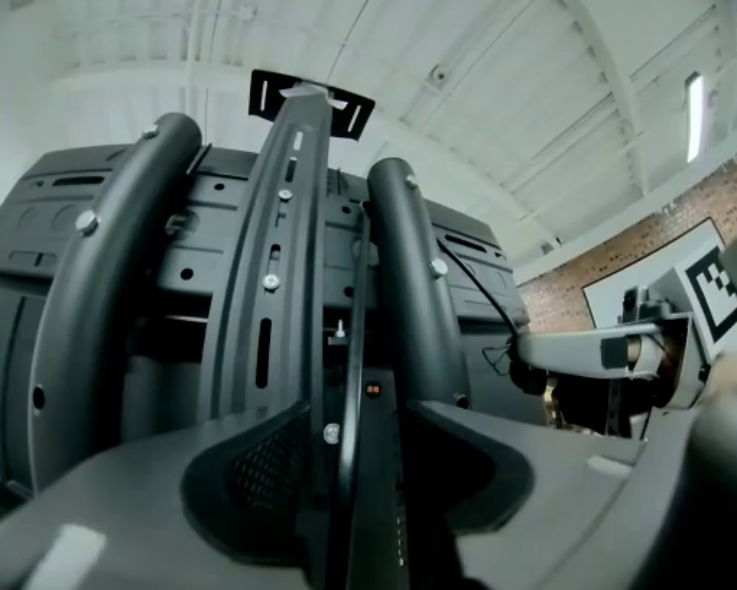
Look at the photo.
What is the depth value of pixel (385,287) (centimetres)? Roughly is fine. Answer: About 16 centimetres from the camera.
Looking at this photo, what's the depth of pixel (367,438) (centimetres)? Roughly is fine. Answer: Around 18 centimetres.
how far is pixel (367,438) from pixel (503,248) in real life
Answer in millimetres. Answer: I'd say 3434 millimetres.
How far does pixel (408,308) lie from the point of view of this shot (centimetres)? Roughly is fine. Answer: 14 centimetres.
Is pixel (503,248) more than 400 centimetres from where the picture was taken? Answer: No.
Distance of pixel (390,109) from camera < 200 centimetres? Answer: Yes.
